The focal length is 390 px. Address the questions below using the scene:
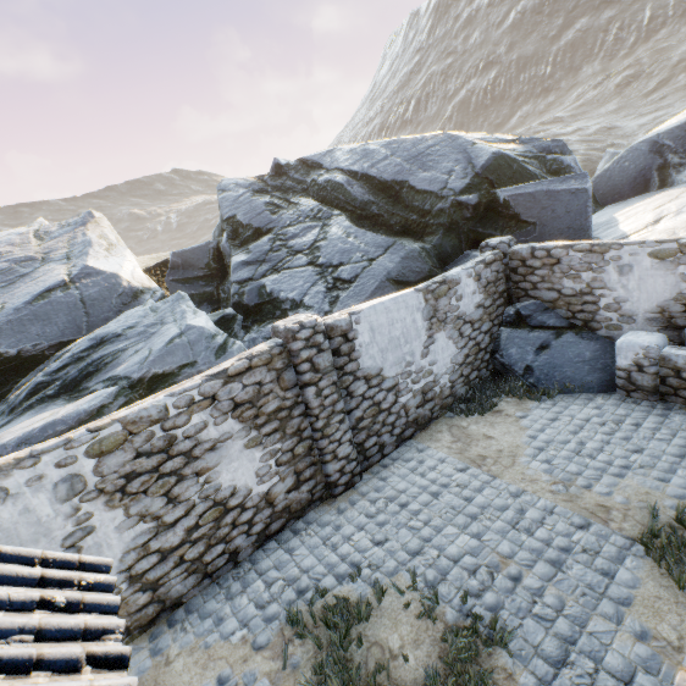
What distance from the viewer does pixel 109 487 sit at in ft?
16.7

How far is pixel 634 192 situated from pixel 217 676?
18.5 meters

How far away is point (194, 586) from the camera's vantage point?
5898 mm

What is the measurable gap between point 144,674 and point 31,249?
53.8 feet

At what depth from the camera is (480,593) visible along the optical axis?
4887mm

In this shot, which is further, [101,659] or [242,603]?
[242,603]

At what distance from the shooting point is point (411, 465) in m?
7.42

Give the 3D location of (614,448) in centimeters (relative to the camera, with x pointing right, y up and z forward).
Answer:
(461, -177, 655)

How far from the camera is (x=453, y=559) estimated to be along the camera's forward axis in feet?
17.7

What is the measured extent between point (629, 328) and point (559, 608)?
19.7 ft

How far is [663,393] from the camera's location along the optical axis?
7334 mm

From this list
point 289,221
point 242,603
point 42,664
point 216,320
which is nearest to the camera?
point 42,664

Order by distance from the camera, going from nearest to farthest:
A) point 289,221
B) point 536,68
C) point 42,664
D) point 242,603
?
point 42,664, point 242,603, point 289,221, point 536,68

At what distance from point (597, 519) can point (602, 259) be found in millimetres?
5204

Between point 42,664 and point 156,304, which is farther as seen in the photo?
point 156,304

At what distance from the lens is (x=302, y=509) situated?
22.5 ft

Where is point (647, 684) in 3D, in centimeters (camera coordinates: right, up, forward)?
(286, -318, 371)

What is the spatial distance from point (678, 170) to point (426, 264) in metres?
9.82

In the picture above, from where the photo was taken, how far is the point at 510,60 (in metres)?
66.5

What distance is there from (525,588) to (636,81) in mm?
62108

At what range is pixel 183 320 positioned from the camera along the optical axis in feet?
33.4

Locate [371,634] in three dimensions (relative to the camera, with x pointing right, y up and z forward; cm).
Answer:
(35, -343, 478)

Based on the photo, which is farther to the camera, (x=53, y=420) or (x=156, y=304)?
(x=156, y=304)
